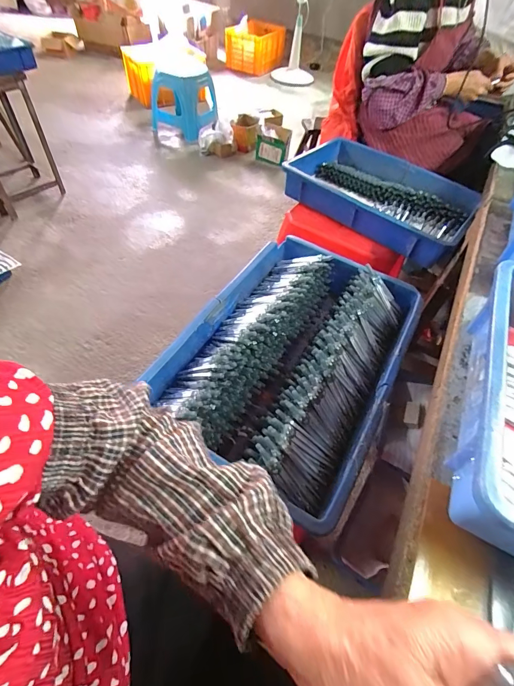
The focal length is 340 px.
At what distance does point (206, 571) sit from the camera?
0.664 feet

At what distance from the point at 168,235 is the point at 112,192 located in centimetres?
48.5

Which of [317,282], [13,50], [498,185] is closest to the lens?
[317,282]

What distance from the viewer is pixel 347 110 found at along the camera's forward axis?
3.457 ft

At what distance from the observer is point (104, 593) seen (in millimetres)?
333

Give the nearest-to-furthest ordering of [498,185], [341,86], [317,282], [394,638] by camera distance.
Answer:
1. [394,638]
2. [317,282]
3. [498,185]
4. [341,86]

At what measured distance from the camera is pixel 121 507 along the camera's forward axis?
24.6 cm

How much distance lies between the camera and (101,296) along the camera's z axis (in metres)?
1.25

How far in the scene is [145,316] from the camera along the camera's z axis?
1.23m

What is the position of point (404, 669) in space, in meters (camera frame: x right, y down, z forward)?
(0.065, 0.145, 0.152)

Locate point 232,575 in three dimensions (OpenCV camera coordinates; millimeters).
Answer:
(-14, 134, 197)

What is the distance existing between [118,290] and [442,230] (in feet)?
3.48

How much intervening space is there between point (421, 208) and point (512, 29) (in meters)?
1.41

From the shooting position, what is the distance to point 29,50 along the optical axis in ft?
4.01

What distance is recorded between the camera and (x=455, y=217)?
2.539 feet

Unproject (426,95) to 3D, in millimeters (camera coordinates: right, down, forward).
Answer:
(447, -655, 905)

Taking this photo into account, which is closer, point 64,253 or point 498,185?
point 498,185

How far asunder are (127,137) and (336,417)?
2.20 meters

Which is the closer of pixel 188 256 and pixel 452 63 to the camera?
pixel 452 63

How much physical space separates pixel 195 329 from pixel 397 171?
0.73 metres

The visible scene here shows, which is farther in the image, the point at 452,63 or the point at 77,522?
the point at 452,63

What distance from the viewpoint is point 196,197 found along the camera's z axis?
5.446 ft

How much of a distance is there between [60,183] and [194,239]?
2.504 ft
